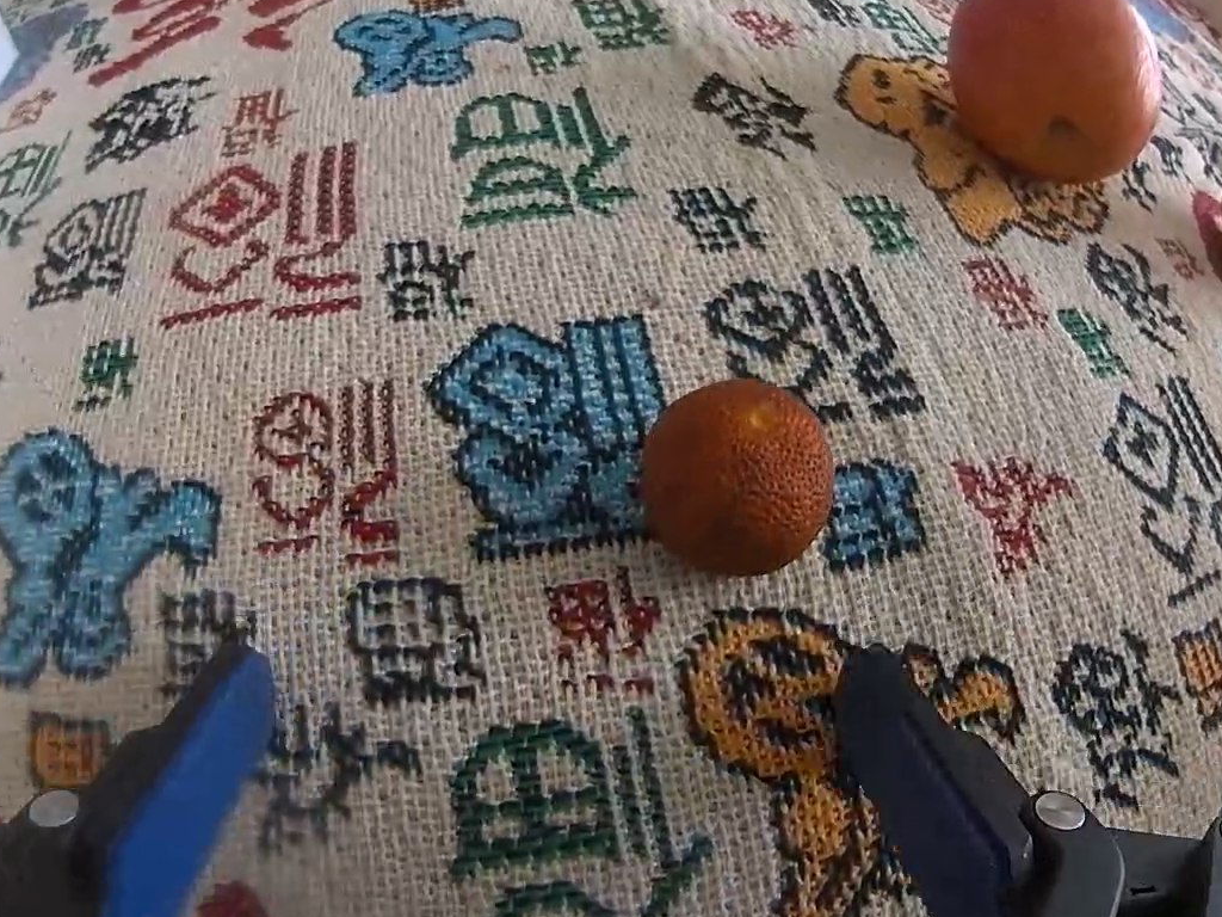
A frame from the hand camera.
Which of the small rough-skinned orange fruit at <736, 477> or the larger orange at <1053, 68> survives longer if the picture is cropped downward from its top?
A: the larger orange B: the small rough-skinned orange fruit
B
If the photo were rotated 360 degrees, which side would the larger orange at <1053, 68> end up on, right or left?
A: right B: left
A
